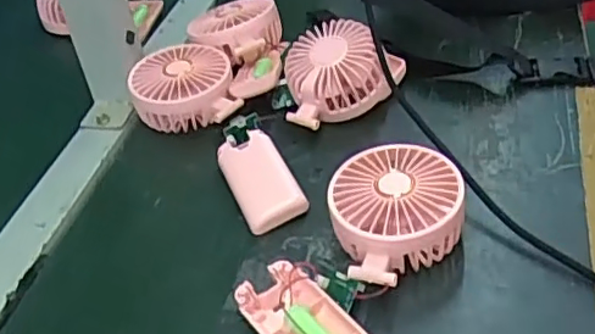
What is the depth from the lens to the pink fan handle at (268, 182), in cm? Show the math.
Edge pixels: (229, 135), (275, 228)
Actual span parallel to the image plane: about 7.7 cm
Apparent span = sqrt((275 - 229)^2 + (228 - 135)^2) = 104 px
Focal length: about 690 px
Depth = focal length * actual span / apparent span = 690 * 7.7 / 104 = 51.1 cm
